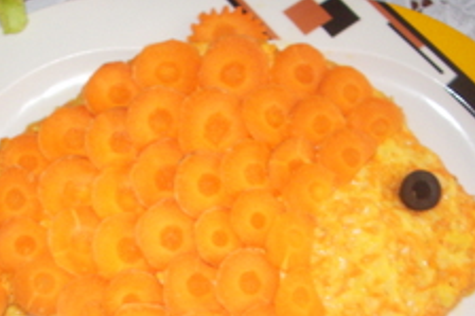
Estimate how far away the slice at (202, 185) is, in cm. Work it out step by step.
Edge pixels: (194, 153), (194, 217)
Actual size: about 2.9 cm
Apparent size = 217 - 153 = 64 px
Focal length: about 960 px
Distance = focal length * actual size / apparent size = 960 * 2.9 / 64 = 43.5 cm
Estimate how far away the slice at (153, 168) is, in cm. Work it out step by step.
Edge pixels: (154, 141), (154, 203)
Actual size: about 2.8 cm
Apparent size = 203 - 141 = 62 px
Distance = focal length * actual size / apparent size = 960 * 2.8 / 62 = 43.4 cm
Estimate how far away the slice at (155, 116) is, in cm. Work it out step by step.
Edge pixels: (153, 86), (153, 141)
Actual size: about 2.6 cm
Apparent size = 141 - 86 = 55 px
Distance = focal length * actual size / apparent size = 960 * 2.6 / 55 = 45.4 cm
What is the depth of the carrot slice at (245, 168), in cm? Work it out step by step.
Edge pixels: (245, 139), (245, 191)
Actual size: about 2.4 cm
Apparent size = 191 - 139 = 52 px
Distance = focal length * actual size / apparent size = 960 * 2.4 / 52 = 44.3 cm
